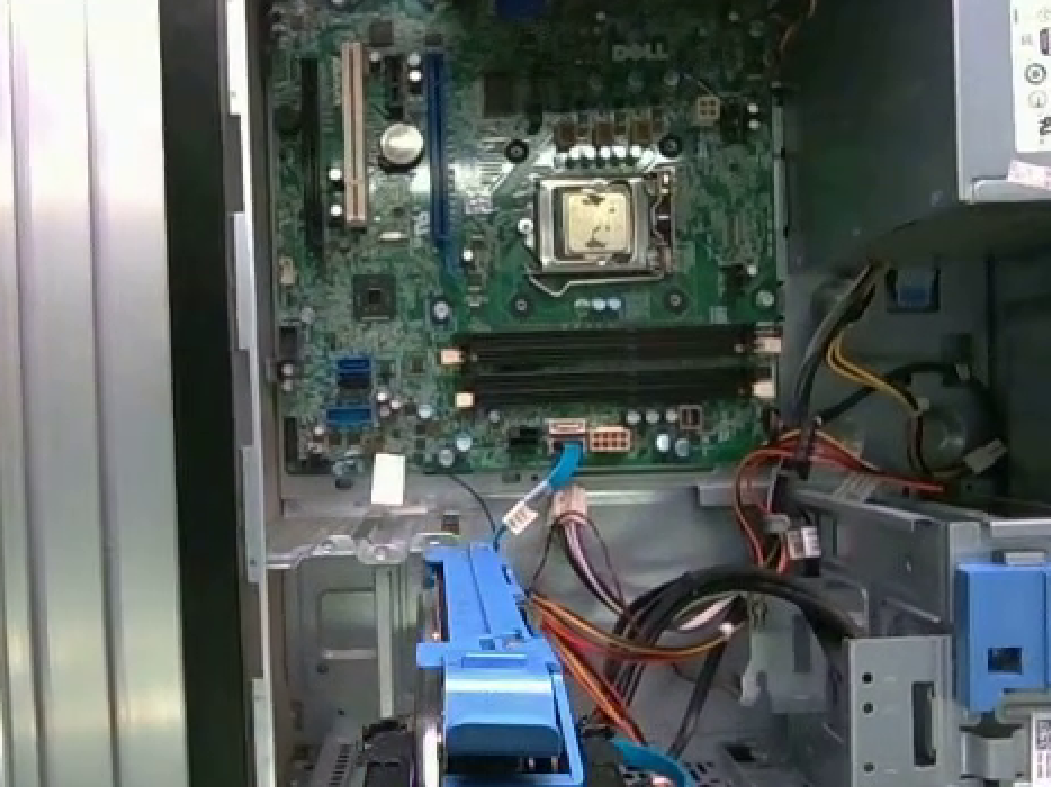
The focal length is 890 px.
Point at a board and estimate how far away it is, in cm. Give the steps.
Location: (629, 93)
Opposite edges: (275, 230), (772, 221)
Span in the image = √((772 - 275)² + (230 - 221)²) = 497 px
Real span ≈ 24.5 cm
Depth = focal length · real span / span in the image = 890 · 24.5 / 497 = 43.9 cm
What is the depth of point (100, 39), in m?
0.457
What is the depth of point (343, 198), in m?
0.436
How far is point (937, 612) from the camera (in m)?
0.300
